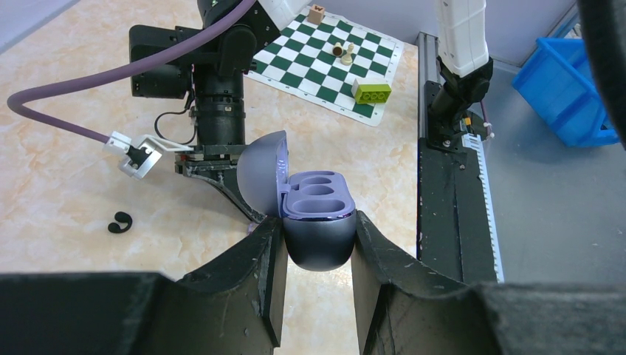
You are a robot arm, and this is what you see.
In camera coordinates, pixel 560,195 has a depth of 58 centimeters.
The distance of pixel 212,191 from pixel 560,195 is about 61 centimeters.
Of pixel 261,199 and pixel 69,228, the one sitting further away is pixel 69,228.
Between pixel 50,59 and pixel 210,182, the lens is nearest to pixel 210,182.
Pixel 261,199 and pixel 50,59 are 62 centimeters apart.
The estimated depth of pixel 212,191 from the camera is 44 centimeters.
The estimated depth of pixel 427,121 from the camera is 62 centimeters.
